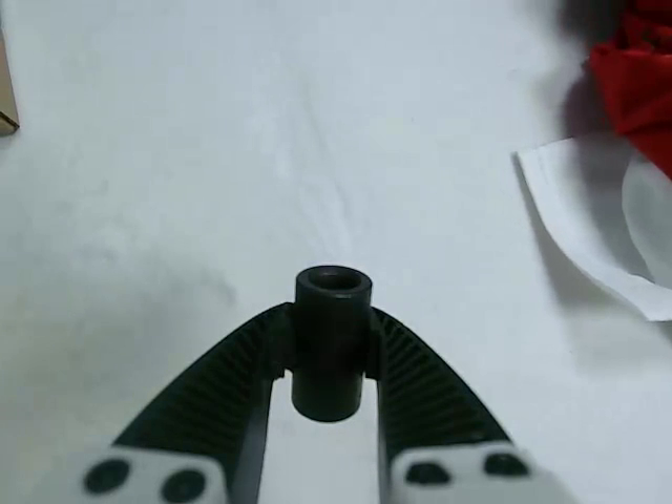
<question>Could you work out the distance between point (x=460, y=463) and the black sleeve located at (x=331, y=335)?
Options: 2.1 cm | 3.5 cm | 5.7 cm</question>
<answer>5.7 cm</answer>
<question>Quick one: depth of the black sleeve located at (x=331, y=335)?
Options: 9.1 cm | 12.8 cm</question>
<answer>12.8 cm</answer>
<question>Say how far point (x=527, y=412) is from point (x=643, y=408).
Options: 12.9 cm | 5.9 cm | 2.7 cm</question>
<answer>5.9 cm</answer>
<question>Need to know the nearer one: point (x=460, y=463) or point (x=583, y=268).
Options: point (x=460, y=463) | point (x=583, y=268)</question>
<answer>point (x=460, y=463)</answer>
